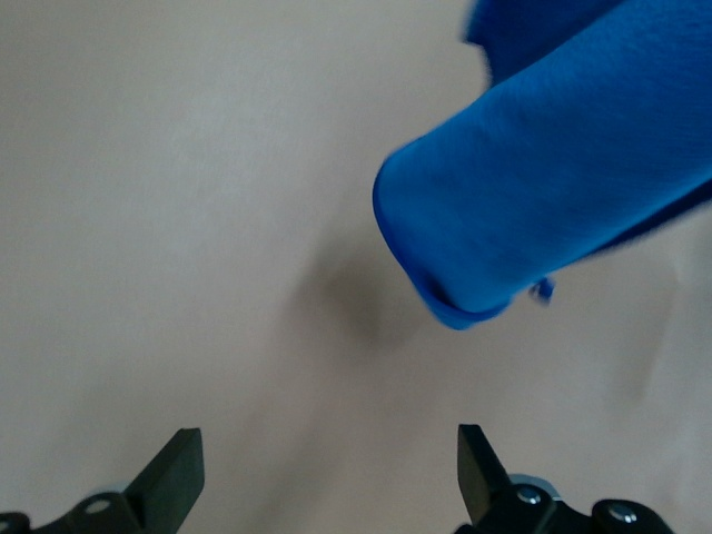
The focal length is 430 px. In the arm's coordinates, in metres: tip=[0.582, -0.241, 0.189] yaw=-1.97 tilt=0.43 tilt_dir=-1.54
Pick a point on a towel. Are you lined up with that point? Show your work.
Towel: at (582, 150)
Spot straight below the gripper: (252, 371)
Offset right in the image ≈ 0.083 m
Offset up in the image ≈ 0.106 m
Image right, in the arm's axes = (cos(yaw), sin(yaw)) = (cos(-1.97), sin(-1.97)) = (-0.389, -0.921)
Image up, in the arm's axes = (-sin(yaw), cos(yaw)) = (0.921, -0.389)
Move = offset right × image right + offset up × image up = 0.083 × (-0.389, -0.921) + 0.106 × (0.921, -0.389) = (0.065, -0.118) m
Goal = tip + move = (0.582, -0.241) + (0.065, -0.118) = (0.647, -0.359) m
Distance to move = √(0.065² + (-0.118)²) = 0.135 m
Lined up (within 0.02 m)? 0.135 ≥ 0.02, so no
